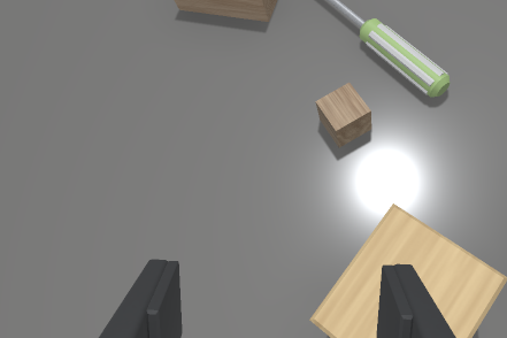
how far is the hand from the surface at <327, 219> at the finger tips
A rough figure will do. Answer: 0.17 m
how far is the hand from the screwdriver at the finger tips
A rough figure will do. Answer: 0.22 m
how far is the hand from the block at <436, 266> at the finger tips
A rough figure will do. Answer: 0.10 m
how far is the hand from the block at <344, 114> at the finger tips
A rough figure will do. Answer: 0.18 m
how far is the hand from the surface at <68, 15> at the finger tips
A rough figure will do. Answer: 0.36 m
